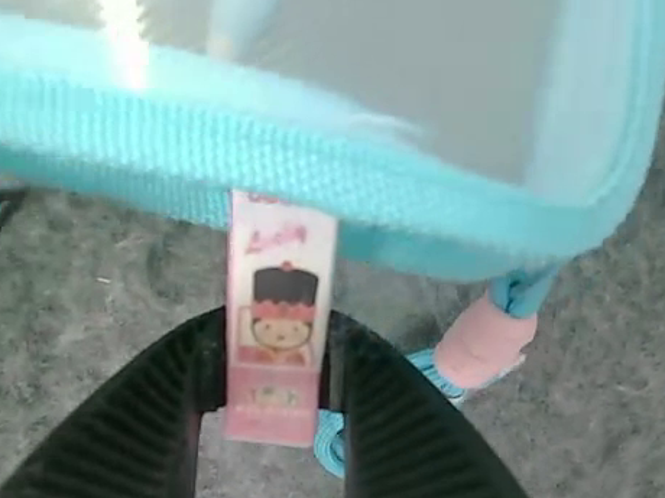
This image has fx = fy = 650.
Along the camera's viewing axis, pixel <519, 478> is twenty-four centimetres out.
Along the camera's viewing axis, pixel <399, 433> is ten centimetres out.
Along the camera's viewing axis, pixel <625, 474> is twenty-four centimetres out.
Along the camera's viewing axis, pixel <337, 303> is twenty-two centimetres out.
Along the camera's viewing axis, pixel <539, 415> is twenty-three centimetres out.
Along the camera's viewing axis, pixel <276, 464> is twenty-three centimetres out.
